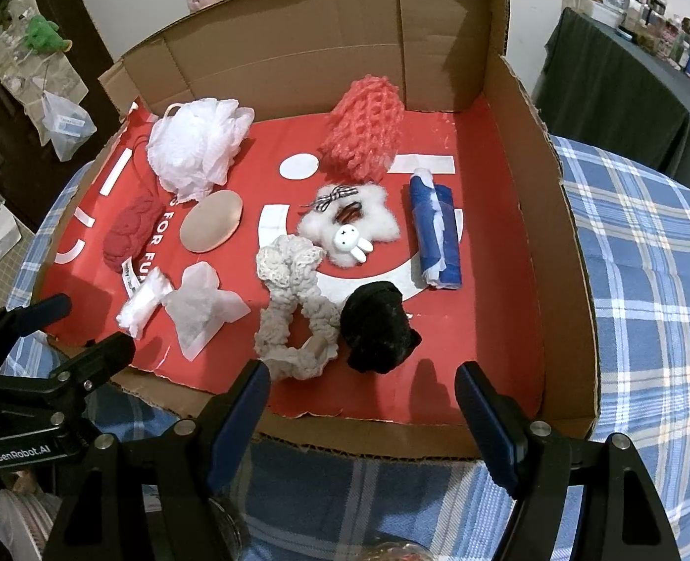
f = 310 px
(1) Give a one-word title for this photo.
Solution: Assortment
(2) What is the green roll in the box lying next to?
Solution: The roll is blue, not green; it's beside the fluffy white item
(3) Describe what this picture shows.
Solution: Black robot grippers reach toward an open cardboard box with a red base holding assorted soft and crumpled items, set on a blue plaid cloth.
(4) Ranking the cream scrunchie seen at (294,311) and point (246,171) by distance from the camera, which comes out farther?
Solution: point (246,171)
